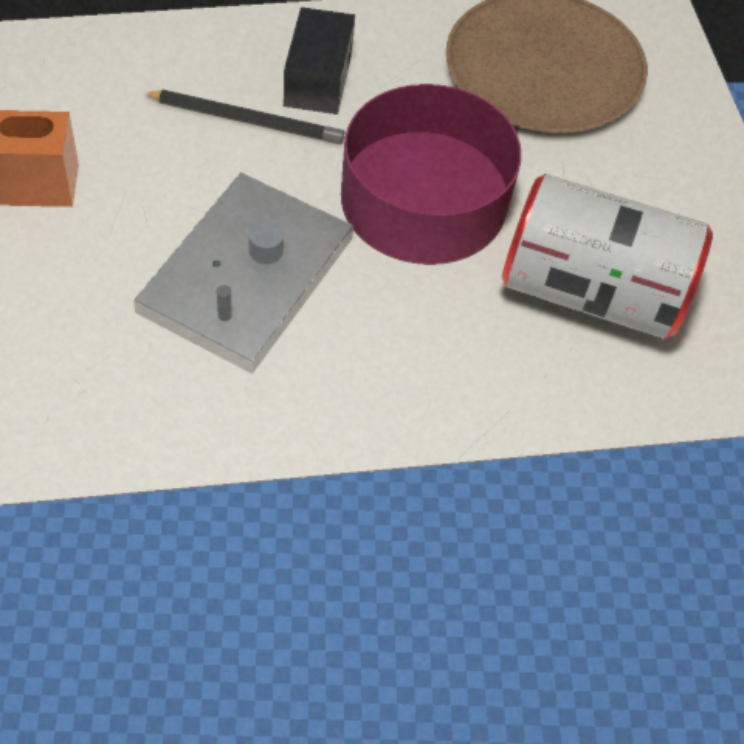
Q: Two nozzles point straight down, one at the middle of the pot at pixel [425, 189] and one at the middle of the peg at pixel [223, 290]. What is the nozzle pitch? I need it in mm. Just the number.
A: 171
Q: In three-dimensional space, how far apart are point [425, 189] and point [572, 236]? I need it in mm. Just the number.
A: 131
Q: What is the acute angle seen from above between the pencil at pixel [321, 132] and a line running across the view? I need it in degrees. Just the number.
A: 14
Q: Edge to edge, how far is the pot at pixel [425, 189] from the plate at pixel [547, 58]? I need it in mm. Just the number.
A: 29
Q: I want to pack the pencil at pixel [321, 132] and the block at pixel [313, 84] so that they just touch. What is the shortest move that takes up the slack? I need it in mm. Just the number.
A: 16
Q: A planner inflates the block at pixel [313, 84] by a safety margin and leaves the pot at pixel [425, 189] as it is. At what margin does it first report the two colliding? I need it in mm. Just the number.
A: 39
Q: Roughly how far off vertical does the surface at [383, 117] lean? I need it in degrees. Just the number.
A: 0
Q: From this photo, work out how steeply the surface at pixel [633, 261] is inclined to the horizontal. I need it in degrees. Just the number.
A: 38
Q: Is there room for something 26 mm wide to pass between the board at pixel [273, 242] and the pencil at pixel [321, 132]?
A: Yes.
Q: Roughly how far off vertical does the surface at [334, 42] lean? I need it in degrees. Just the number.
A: 90
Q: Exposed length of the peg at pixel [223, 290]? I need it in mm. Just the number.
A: 25
